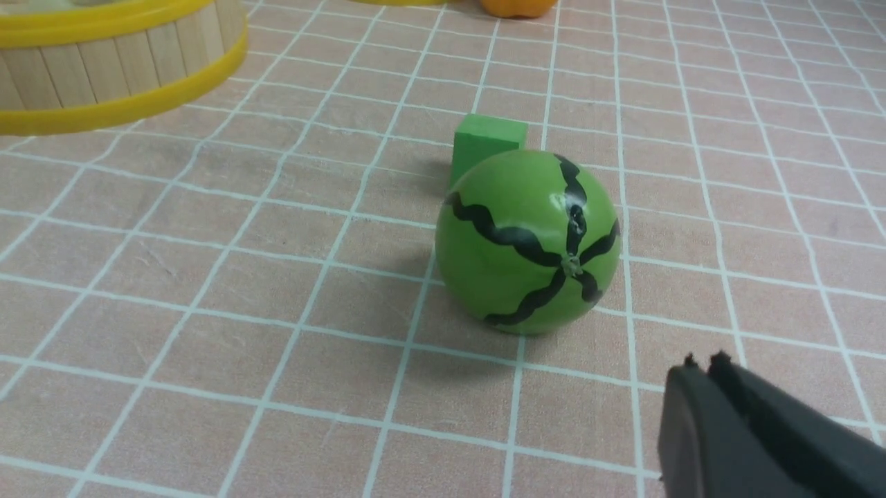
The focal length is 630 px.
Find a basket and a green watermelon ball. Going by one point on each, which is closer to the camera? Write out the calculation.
Basket: pixel (106, 64), depth ≈ 35.9 cm
Green watermelon ball: pixel (527, 222), depth ≈ 23.2 cm
Comparison: 23.2 < 35.9
Answer: green watermelon ball
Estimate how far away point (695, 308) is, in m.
0.303
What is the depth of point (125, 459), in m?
0.228
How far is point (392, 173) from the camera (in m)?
0.366
